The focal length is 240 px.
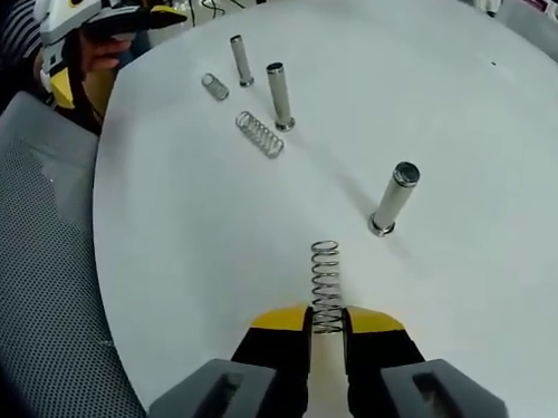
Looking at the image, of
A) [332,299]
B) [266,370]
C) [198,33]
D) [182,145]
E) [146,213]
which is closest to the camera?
[266,370]

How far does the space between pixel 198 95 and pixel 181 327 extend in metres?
0.245

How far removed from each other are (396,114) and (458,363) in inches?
8.08

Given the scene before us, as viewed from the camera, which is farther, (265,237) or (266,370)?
(265,237)

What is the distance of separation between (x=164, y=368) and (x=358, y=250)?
0.477 ft

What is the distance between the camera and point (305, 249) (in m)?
0.137

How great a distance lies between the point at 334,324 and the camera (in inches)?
4.40

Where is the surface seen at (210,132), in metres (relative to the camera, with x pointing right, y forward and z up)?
(-0.066, 0.207, 0.071)

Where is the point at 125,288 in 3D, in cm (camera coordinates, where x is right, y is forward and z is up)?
(-11.8, 14.4, -5.7)

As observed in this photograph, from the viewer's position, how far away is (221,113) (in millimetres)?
220

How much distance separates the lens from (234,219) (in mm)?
156

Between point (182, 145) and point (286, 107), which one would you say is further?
point (182, 145)

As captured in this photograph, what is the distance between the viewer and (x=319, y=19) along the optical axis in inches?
13.70

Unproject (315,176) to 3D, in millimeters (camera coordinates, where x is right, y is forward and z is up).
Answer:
(25, 162, 23)

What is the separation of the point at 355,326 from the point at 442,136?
0.177 m

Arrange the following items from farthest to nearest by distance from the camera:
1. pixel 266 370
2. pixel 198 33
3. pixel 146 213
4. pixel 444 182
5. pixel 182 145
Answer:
1. pixel 198 33
2. pixel 182 145
3. pixel 146 213
4. pixel 444 182
5. pixel 266 370

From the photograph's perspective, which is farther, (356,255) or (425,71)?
(425,71)

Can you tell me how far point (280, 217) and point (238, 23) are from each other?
0.480 meters

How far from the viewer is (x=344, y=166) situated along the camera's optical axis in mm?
162

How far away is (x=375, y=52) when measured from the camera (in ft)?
0.844

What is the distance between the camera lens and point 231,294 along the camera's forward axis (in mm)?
130

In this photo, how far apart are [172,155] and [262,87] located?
0.118 m

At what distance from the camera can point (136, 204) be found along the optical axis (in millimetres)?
181
